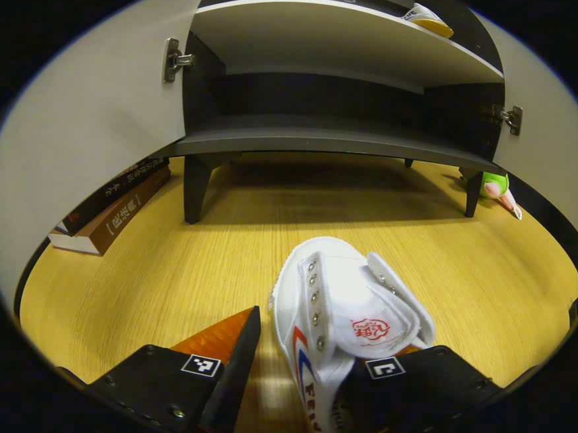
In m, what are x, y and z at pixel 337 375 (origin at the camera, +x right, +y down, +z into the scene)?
(0.022, 0.088, 0.073)

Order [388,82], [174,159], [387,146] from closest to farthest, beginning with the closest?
1. [387,146]
2. [388,82]
3. [174,159]

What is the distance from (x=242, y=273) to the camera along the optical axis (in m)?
0.195

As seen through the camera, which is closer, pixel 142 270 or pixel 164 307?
pixel 164 307

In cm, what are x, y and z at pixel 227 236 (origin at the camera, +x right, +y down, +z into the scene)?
(-7.2, 2.7, 23.9)

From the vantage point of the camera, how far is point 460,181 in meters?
0.414

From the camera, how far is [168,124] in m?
0.154

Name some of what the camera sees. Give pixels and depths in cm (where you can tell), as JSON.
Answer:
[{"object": "shoe cabinet", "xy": [339, 142], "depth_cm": 18.7}, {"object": "white shoe", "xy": [346, 317]}]

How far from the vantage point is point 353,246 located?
22.7 centimetres

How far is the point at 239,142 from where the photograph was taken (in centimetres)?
18.2

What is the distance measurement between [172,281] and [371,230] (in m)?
0.238

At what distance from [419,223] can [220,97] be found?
0.449m

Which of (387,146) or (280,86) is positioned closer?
(387,146)

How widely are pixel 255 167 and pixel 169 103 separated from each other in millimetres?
276

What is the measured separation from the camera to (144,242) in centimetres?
22.6

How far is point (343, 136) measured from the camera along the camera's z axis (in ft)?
0.644

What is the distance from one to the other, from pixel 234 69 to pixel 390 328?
1.646ft

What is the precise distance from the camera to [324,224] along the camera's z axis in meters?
0.260
